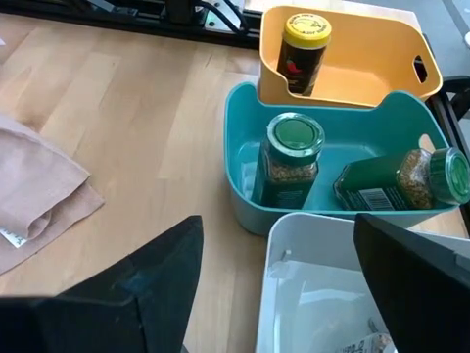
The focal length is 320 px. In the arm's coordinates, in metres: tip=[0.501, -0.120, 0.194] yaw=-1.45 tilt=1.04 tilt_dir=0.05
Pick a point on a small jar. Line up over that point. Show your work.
Small jar: at (286, 172)
Going straight down, the gripper lands at: (233, 341)
Offset right in the picture ≈ 0.030 m
Offset up in the picture ≈ 0.101 m
Picture right, in the arm's axes = (cos(yaw), sin(yaw)) = (cos(-1.45), sin(-1.45)) = (0.121, -0.993)
Picture up, in the arm's axes = (-sin(yaw), cos(yaw)) = (0.993, 0.121)
Move = offset right * picture right + offset up * picture up = 0.030 * (0.121, -0.993) + 0.101 * (0.993, 0.121) = (0.104, -0.018) m
Goal = tip + move = (0.501, -0.120) + (0.104, -0.018) = (0.605, -0.138) m
Distance to move = sqrt(0.104^2 + (-0.018)^2) = 0.106 m
Lined up before moving (within 0.02 m)? 0.106 >= 0.02, so no
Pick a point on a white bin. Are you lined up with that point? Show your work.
White bin: at (317, 307)
Going straight down, the gripper lands at: (233, 341)
Offset right in the picture ≈ 0.073 m
Offset up in the picture ≈ 0.027 m
Picture right, in the arm's axes = (cos(yaw), sin(yaw)) = (cos(-1.45), sin(-1.45)) = (0.121, -0.993)
Picture up, in the arm's axes = (-sin(yaw), cos(yaw)) = (0.993, 0.121)
Move = offset right * picture right + offset up * picture up = 0.073 * (0.121, -0.993) + 0.027 * (0.993, 0.121) = (0.036, -0.069) m
Goal = tip + move = (0.501, -0.120) + (0.036, -0.069) = (0.537, -0.189) m
Distance to move = sqrt(0.036^2 + (-0.069)^2) = 0.078 m
Lined up (within 0.02 m)? 0.078 >= 0.02, so no
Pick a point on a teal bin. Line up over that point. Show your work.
Teal bin: at (380, 131)
Going straight down, the gripper lands at: (233, 341)
Offset right in the picture ≈ 0.163 m
Offset up in the picture ≈ 0.217 m
Picture right, in the arm's axes = (cos(yaw), sin(yaw)) = (cos(-1.45), sin(-1.45)) = (0.121, -0.993)
Picture up, in the arm's axes = (-sin(yaw), cos(yaw)) = (0.993, 0.121)
Move = offset right * picture right + offset up * picture up = 0.163 * (0.121, -0.993) + 0.217 * (0.993, 0.121) = (0.235, -0.136) m
Goal = tip + move = (0.501, -0.120) + (0.235, -0.136) = (0.736, -0.256) m
Distance to move = sqrt(0.235^2 + (-0.136)^2) = 0.272 m
Lined up before moving (within 0.02 m)? 0.272 >= 0.02, so no
